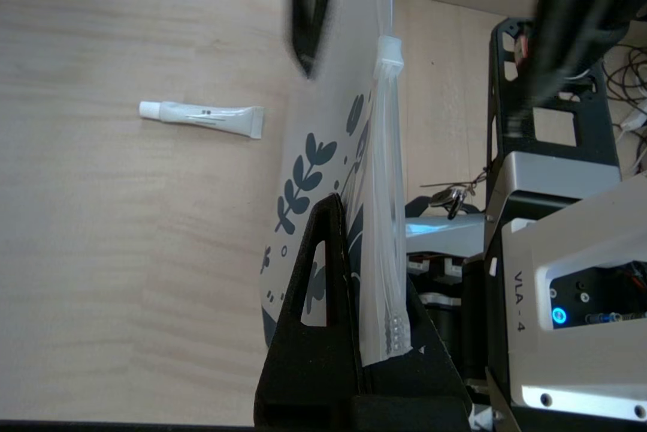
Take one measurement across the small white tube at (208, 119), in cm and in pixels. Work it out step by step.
True size ≈ 7.4 cm
Endpoints: (141, 116), (262, 122)
Size in pixels = √((262 − 141)² + (122 − 116)²) = 121 px
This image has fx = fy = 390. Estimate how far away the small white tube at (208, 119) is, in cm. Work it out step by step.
Depth = focal length × true size ÷ size in pixels = 390 × 7.4 ÷ 121 = 23.9 cm
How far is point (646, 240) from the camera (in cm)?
28.0
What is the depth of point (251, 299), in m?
0.216
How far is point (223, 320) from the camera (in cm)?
21.0
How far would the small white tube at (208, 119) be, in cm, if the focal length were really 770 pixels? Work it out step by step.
Depth = focal length × true size ÷ size in pixels = 770 × 7.4 ÷ 121 = 47.1 cm
